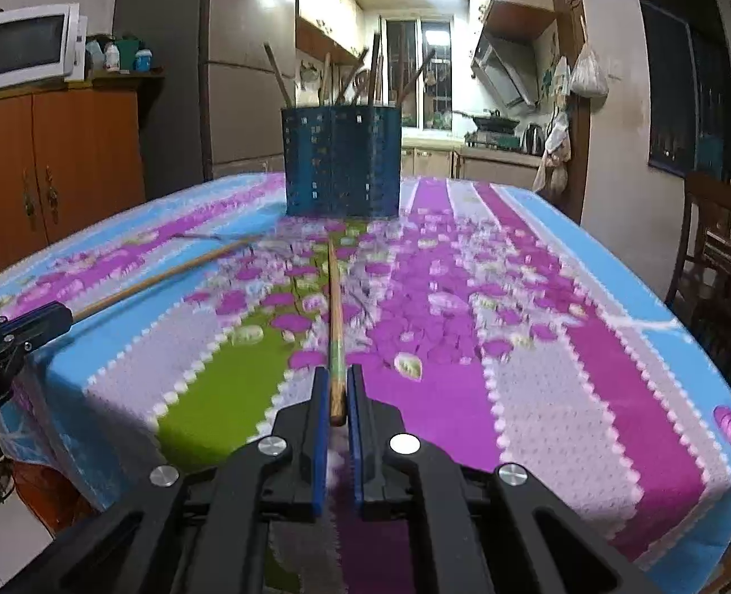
**Question:** Depth reading at the spot at [468, 39]?
[1] 5.520m
[2] 2.765m
**Answer:** 2

**Question:** Is the spot at [124, 331] at less than 0.4m from the camera?
[1] No
[2] Yes
**Answer:** 2

**Question:** From where the camera sits, does the spot at [558, 68] lie nearer than the spot at [313, 54]?
[1] Yes
[2] No
**Answer:** 1

**Question:** Say the depth of the spot at [191, 243].
[1] 0.620m
[2] 0.335m
[3] 1.149m
**Answer:** 2

**Question:** Need depth of the spot at [434, 114] from the camera.
[1] 5.290m
[2] 3.343m
**Answer:** 2

